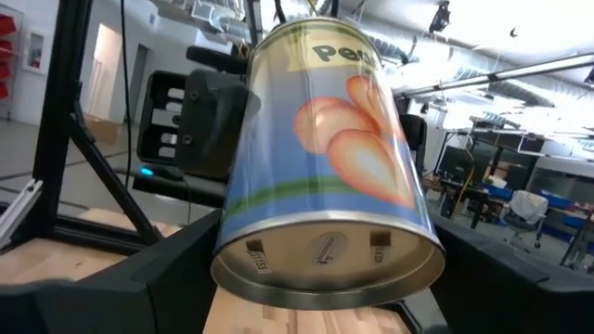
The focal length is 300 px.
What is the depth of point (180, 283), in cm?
7.0
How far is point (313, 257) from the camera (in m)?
0.087
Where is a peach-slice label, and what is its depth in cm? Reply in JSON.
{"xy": [362, 154], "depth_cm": 8.4}
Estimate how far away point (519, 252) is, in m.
0.071
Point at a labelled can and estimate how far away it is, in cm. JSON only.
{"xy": [329, 246], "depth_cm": 8.3}
